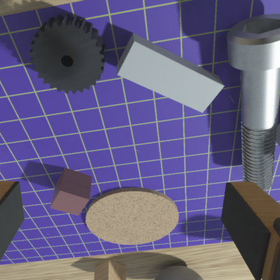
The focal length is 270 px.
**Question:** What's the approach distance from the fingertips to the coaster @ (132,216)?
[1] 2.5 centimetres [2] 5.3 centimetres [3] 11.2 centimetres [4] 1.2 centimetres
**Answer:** 3

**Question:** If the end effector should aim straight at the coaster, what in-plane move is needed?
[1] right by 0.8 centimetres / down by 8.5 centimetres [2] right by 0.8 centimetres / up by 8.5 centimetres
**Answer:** 1

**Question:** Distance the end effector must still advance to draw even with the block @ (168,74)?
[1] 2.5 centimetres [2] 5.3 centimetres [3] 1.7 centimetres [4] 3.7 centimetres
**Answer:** 2

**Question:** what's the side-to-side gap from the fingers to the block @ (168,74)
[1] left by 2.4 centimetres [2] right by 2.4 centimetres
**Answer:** 2

